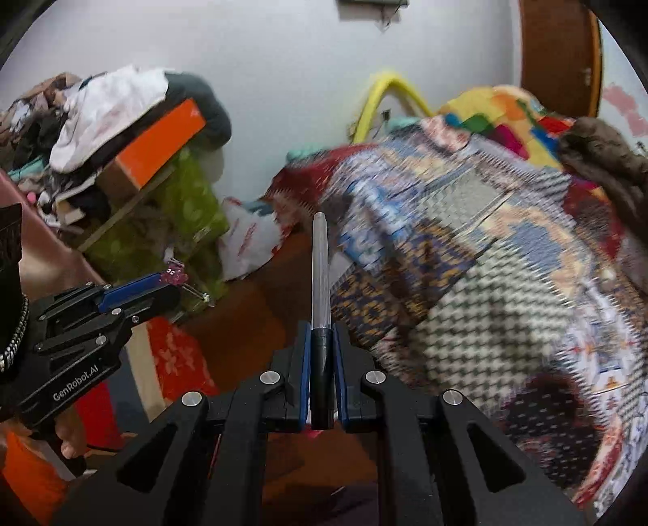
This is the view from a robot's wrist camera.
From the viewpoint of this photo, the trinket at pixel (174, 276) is 15.7 cm away.
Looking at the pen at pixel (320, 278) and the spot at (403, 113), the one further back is the spot at (403, 113).
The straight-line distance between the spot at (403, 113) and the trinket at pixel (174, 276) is 160.3 cm.
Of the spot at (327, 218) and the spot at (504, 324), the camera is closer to the spot at (504, 324).
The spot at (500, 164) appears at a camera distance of 52.5 cm.
